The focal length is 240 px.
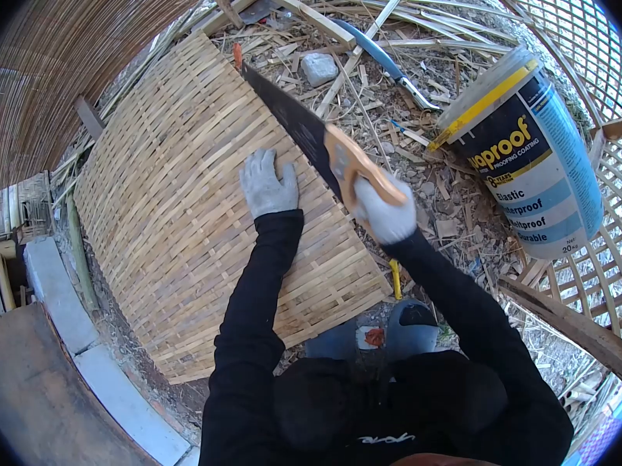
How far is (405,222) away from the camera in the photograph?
1.068 feet

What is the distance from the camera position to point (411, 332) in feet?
1.658

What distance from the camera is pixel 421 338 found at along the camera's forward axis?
0.488 metres

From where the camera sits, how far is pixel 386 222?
0.331m

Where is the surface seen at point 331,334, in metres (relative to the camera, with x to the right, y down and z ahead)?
(0.050, 0.240, 0.528)

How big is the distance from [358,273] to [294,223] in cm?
17.0

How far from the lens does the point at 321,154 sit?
0.416m

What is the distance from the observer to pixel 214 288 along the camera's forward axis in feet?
1.847

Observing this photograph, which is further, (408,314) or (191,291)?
(191,291)

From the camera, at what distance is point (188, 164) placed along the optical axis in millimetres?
545

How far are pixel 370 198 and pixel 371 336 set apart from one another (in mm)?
383

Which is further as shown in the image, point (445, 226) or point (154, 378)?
point (154, 378)

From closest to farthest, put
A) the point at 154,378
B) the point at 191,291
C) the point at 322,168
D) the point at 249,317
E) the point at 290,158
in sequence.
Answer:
1. the point at 249,317
2. the point at 322,168
3. the point at 290,158
4. the point at 191,291
5. the point at 154,378

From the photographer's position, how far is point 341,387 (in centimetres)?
44.4

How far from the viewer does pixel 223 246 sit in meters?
0.544

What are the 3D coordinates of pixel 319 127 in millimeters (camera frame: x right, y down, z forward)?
(15, -181, 383)

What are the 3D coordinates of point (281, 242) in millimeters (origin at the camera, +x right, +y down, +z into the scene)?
(-55, 18, 444)

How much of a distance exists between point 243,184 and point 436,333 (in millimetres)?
583

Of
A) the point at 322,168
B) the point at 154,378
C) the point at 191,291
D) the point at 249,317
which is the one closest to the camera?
the point at 249,317

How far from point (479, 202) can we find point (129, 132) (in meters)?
1.076

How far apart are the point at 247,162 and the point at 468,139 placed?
447 millimetres

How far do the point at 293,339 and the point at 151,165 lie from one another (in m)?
0.625

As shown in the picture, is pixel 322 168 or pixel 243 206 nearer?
pixel 322 168
